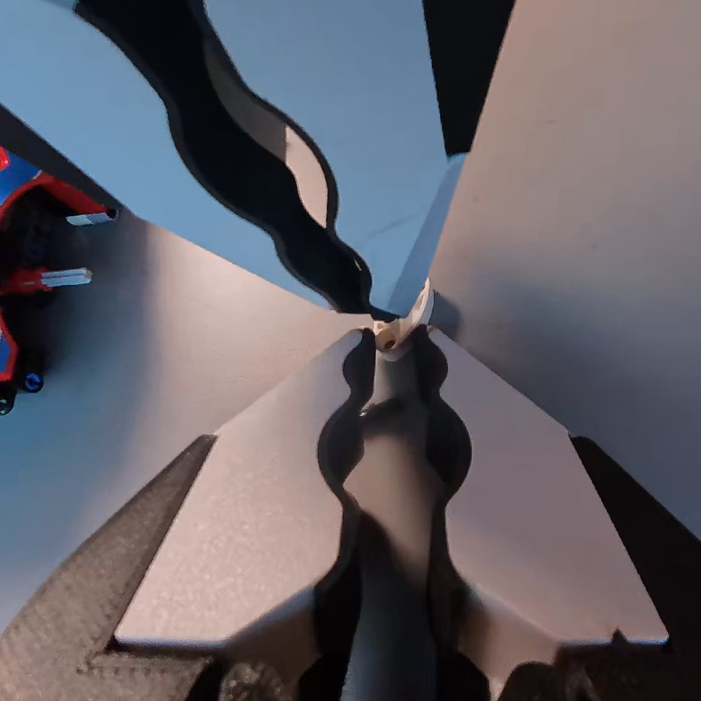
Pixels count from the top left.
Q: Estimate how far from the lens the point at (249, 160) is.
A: About 4 inches.
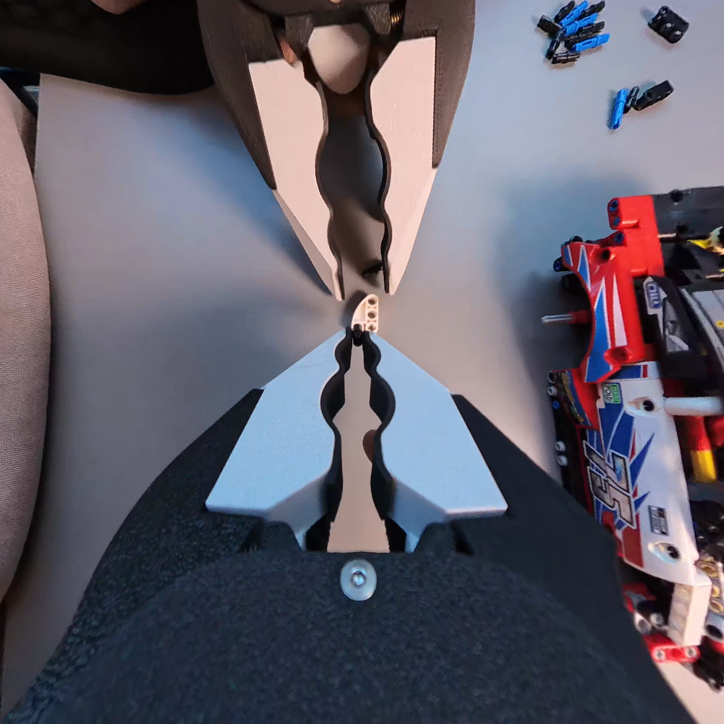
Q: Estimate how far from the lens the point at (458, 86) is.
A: About 5 inches.
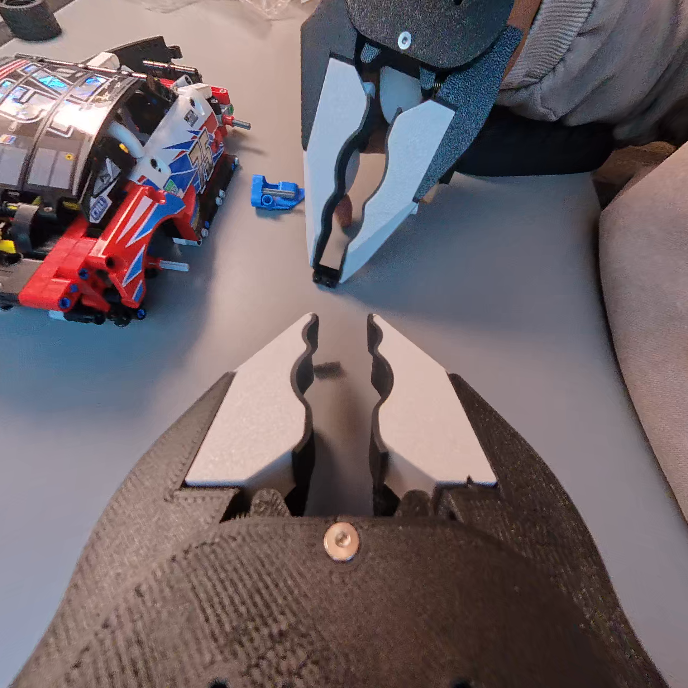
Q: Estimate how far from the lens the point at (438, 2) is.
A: About 5 inches.
